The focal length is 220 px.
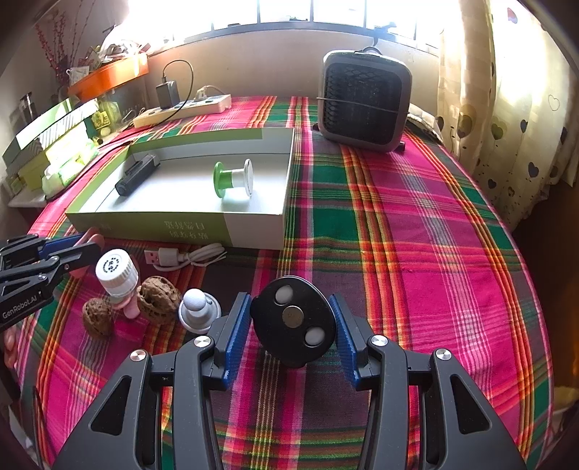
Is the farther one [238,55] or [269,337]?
[238,55]

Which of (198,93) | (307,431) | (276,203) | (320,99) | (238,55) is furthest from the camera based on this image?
(238,55)

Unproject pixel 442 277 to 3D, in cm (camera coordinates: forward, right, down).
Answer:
(14.3, 12.1, 2.7)

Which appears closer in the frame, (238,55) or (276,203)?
(276,203)

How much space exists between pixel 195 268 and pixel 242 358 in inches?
2.92

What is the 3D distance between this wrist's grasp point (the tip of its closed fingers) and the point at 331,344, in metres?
0.039

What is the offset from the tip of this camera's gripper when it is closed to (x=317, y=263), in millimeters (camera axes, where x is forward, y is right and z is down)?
(25, 20, -22)

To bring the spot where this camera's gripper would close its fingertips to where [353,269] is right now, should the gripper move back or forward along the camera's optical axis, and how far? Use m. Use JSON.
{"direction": "forward", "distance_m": 0.022}

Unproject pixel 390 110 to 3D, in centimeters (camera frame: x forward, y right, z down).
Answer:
(20.6, 11.9, -15.3)

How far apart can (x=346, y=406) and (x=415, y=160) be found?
0.991 feet

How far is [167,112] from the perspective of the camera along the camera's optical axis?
1.261ft

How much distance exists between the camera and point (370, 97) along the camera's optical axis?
207mm

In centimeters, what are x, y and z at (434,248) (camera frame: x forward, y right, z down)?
(16.1, 12.6, 0.5)

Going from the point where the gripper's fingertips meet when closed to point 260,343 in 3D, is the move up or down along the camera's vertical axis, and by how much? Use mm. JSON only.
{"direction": "down", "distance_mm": 22}

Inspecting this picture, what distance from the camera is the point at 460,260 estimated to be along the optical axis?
15.2cm

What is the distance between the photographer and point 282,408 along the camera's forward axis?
94 millimetres

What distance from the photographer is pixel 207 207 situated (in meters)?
0.191

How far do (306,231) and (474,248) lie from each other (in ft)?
0.550

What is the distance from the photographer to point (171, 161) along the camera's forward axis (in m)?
0.253

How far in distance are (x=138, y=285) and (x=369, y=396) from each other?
170 millimetres

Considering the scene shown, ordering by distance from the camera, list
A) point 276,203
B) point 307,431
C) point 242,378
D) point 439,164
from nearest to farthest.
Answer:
point 307,431 < point 242,378 < point 276,203 < point 439,164

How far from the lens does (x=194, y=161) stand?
24.7 centimetres

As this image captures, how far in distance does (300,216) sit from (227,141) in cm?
14.0

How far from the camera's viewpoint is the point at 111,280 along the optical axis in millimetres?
99

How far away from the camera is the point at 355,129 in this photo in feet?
0.804

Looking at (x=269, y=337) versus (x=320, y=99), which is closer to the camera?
(x=269, y=337)

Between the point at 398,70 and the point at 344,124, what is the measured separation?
10.2 cm
